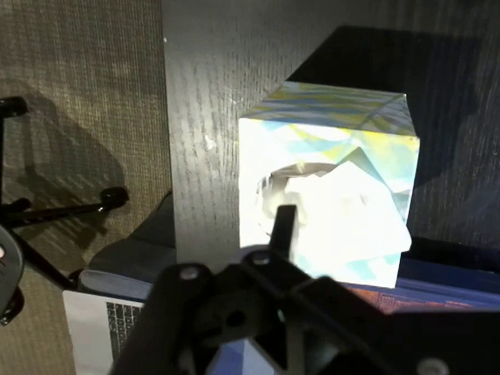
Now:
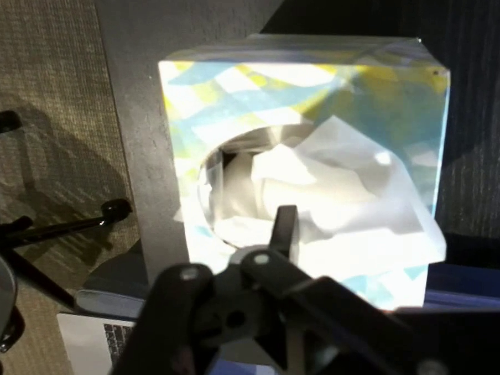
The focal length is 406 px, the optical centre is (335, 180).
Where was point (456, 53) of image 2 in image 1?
[430, 107]
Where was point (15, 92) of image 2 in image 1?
[24, 80]
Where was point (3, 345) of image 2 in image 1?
[4, 319]
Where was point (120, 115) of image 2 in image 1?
[170, 130]
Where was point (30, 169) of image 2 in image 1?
[32, 153]
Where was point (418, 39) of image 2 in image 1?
[404, 95]
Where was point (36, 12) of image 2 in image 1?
[51, 7]
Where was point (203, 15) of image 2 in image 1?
[246, 62]
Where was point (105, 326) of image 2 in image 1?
[108, 304]
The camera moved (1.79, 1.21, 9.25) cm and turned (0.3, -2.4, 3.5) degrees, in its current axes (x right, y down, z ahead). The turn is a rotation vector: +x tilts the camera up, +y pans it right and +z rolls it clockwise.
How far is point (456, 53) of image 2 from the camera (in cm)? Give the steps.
Same point in image 1: (430, 107)
Lens distortion: small
With the camera's turn undone = (430, 107) rotated by (-0.3, 2.4, -3.5) degrees = (443, 102)
Disparity in y = 102 - 53 = 49 px
Pixels from centre = 102 - 180 = -78 px
Depth = (focal length * move down - pixels from centre * move ahead) / disparity = (406 * 1.21 - (-78) * 9.25) / 49 = (491.26 - (-721.5)) / 49 = 1212.76 / 49 = 24.8 cm
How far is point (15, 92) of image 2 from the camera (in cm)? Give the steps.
Same point in image 1: (24, 80)
Lens distortion: small
With the camera's turn undone = (24, 80) rotated by (-0.3, 2.4, -3.5) degrees = (45, 103)
Disparity in x = 45 - 15 = 30 px
Pixels from centre = 45 - 335 = -290 px
Depth = (focal length * move right - pixels from centre * move ahead) / disparity = (406 * 1.79 - (-290) * 9.25) / 30 = (726.74 - (-2682.5)) / 30 = 3409.24 / 30 = 113.6 cm
